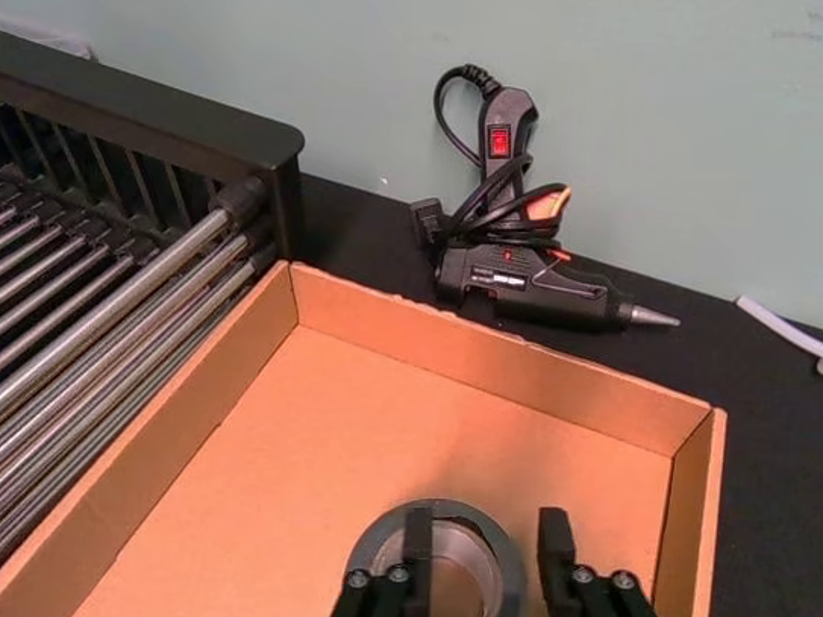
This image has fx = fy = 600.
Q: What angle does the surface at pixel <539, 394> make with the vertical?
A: Approximately 3°
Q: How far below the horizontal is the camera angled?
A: Approximately 46°
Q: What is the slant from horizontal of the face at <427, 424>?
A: Approximately 2°
